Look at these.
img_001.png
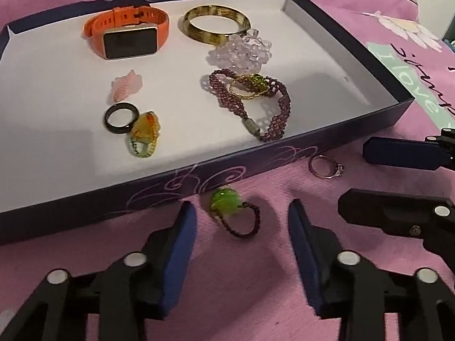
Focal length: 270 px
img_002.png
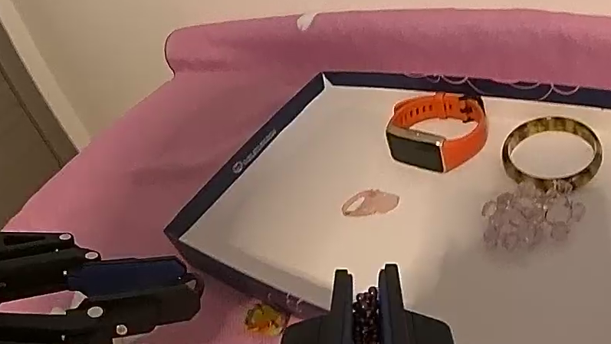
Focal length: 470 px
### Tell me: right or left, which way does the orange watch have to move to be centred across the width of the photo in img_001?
Right.

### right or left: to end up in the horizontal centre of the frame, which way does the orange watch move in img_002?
Left.

